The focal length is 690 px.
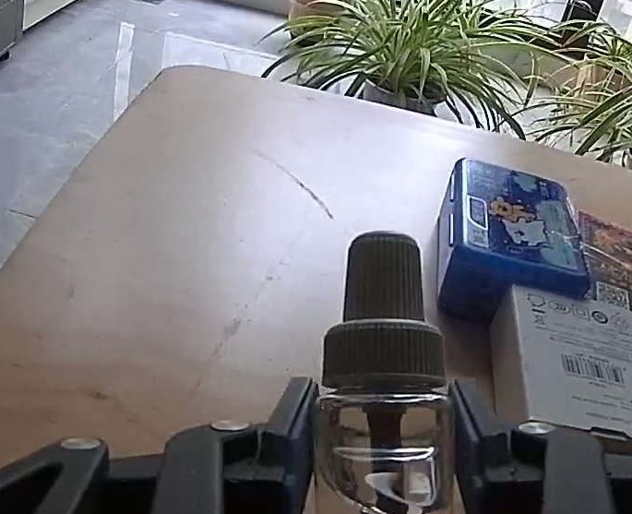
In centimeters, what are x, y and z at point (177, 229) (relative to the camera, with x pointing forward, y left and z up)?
(29.5, 6.0, 1.2)

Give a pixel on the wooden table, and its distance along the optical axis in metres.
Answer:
(164,255), 0.279 metres

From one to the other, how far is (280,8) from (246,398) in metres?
1.674

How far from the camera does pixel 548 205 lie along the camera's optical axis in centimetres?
30.9

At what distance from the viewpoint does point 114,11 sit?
5.172ft

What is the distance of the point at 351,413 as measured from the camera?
0.426 ft

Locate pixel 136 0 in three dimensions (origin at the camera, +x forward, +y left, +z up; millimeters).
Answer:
(1654, 474, 654)

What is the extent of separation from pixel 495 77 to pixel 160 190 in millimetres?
1052

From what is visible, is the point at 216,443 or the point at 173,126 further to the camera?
the point at 173,126

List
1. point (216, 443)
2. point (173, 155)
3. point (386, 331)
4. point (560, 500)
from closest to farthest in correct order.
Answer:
point (560, 500) < point (216, 443) < point (386, 331) < point (173, 155)

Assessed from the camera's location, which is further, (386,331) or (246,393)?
(246,393)

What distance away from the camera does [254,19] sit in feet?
5.519

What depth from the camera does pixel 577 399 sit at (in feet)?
0.700

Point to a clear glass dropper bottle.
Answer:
(385, 444)

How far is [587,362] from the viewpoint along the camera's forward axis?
0.758 feet

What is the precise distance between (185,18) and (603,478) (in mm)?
1680

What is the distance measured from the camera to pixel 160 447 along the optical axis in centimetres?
20.1

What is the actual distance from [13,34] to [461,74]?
33.66 inches

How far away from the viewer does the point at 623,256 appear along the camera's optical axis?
31.2 cm
